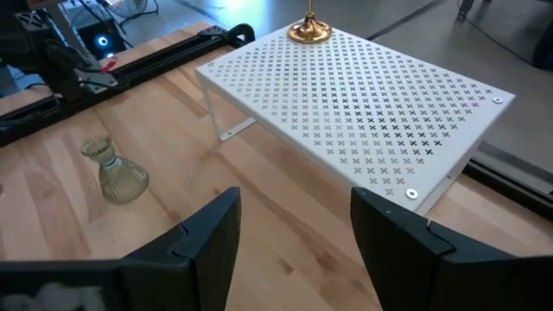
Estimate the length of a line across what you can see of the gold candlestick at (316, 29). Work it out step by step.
Physical size: about 4.5 cm
Opposite edges: (303, 20), (328, 37)
Size in the image = sqrt((328 - 303)^2 + (37 - 20)^2) = 30 px
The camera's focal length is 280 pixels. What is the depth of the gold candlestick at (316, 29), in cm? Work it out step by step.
Distance from the camera = focal length * physical size / size in the image = 280 * 4.5 / 30 = 42.0 cm
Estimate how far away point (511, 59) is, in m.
2.064
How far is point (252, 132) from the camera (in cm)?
49.1
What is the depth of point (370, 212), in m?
0.087
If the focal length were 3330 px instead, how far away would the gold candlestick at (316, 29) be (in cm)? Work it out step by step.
Distance from the camera = focal length * physical size / size in the image = 3330 * 4.5 / 30 = 499.5 cm
